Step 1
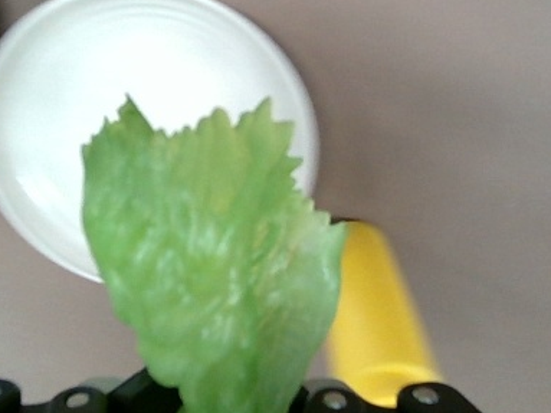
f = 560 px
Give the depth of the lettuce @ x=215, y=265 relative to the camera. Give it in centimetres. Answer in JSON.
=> {"answer_cm": 11.2}
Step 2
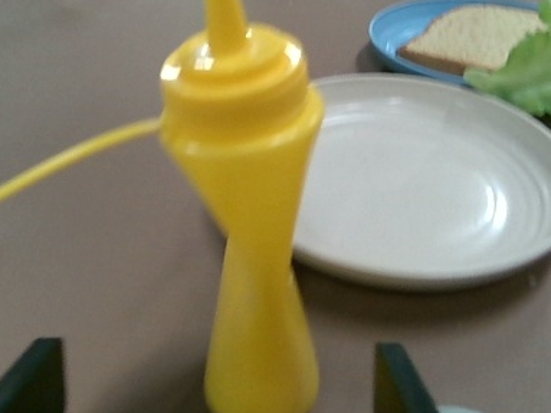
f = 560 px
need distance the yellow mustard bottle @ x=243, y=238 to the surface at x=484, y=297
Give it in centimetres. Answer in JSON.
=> {"answer_cm": 16.1}
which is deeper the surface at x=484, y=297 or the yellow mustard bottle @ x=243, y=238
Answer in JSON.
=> {"answer": "surface at x=484, y=297"}
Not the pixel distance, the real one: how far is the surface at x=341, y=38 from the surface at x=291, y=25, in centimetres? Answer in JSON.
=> {"answer_cm": 5.8}
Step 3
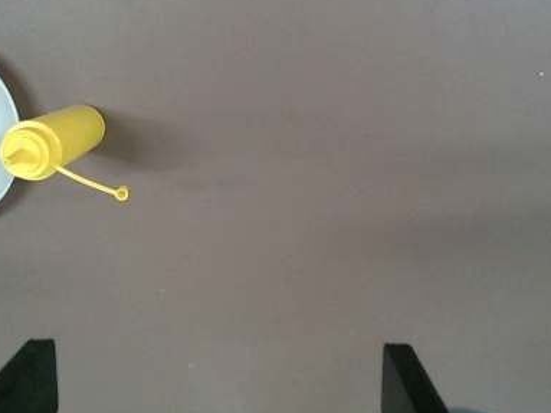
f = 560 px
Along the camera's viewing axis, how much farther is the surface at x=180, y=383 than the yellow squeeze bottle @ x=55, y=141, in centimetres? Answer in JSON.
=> {"answer_cm": 21.9}
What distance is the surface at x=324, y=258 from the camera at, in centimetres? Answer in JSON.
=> {"answer_cm": 61.0}
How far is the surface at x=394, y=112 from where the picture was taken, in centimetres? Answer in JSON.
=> {"answer_cm": 56.6}
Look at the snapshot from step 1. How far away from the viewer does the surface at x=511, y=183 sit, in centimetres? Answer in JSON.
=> {"answer_cm": 36.8}
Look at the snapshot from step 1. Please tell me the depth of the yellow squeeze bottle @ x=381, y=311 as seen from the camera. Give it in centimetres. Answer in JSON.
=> {"answer_cm": 29.8}
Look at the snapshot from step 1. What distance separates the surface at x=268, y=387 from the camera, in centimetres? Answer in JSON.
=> {"answer_cm": 11.4}
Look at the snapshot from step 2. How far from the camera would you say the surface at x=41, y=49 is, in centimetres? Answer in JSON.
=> {"answer_cm": 50.9}
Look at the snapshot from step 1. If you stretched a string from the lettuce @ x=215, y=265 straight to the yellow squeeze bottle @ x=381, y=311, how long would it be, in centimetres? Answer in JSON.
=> {"answer_cm": 20.2}
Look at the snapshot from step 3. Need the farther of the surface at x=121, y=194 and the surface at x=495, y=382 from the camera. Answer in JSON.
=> {"answer": "surface at x=495, y=382"}
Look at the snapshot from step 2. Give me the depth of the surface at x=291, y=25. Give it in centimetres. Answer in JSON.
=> {"answer_cm": 54.9}
